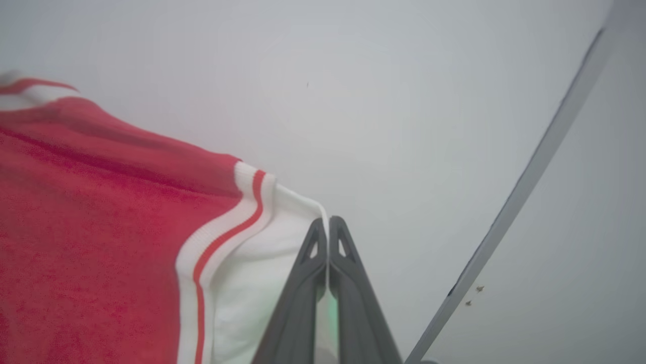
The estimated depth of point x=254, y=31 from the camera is 0.201 metres.
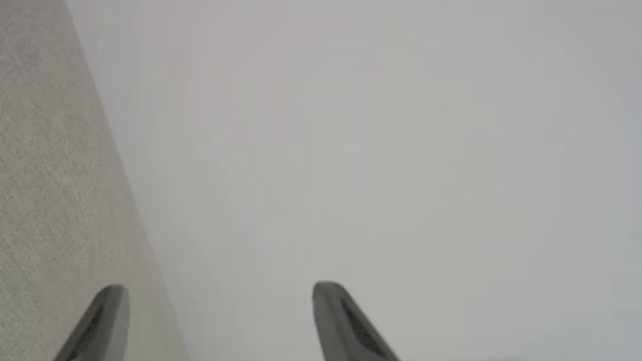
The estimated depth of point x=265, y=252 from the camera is 0.695 metres.
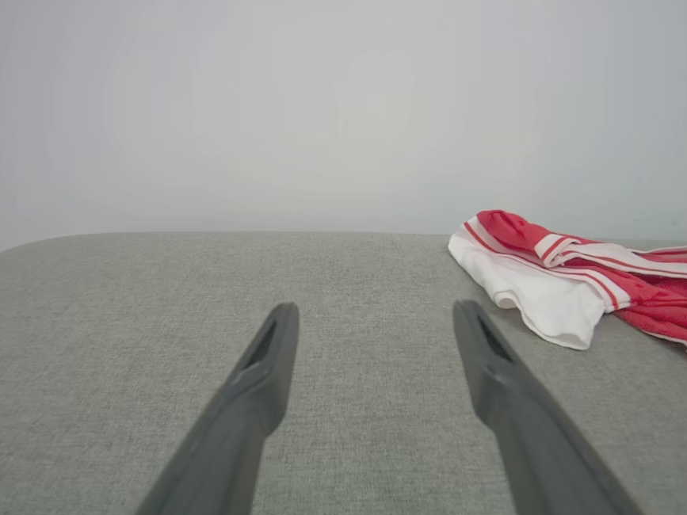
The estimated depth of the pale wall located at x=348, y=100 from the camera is 0.488 metres.
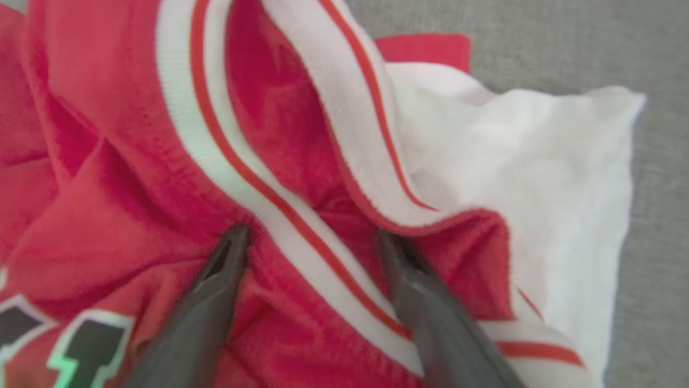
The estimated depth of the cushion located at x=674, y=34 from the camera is 0.153 metres.
